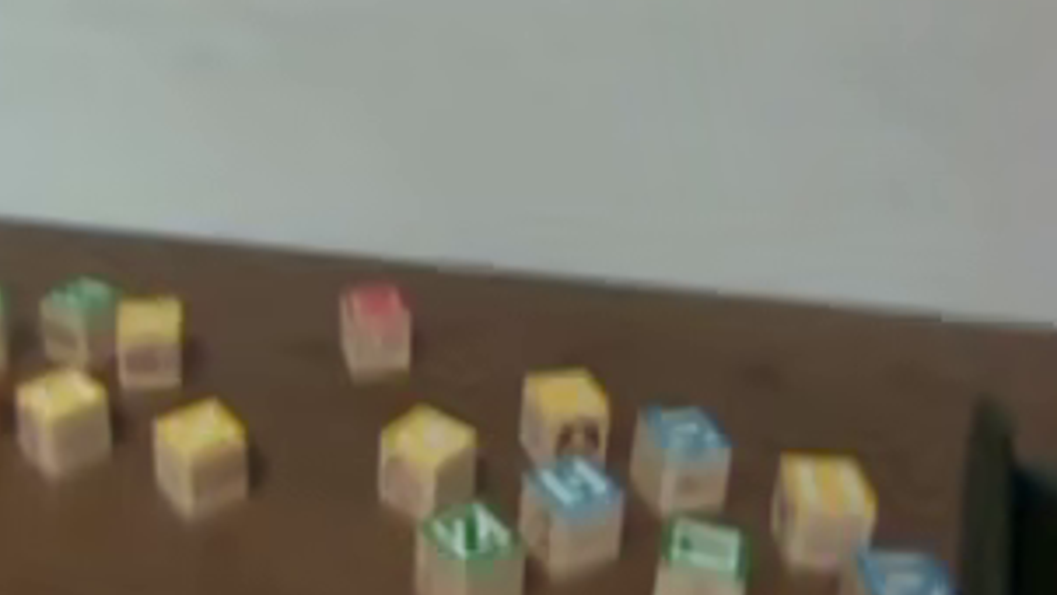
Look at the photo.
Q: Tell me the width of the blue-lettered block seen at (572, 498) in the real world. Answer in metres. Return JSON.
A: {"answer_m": 0.039}
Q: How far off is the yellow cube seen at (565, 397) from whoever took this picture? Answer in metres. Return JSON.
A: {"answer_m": 0.503}
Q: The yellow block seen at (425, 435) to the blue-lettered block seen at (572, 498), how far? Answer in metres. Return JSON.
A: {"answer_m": 0.067}
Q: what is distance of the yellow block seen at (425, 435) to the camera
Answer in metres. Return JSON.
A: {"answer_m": 0.472}
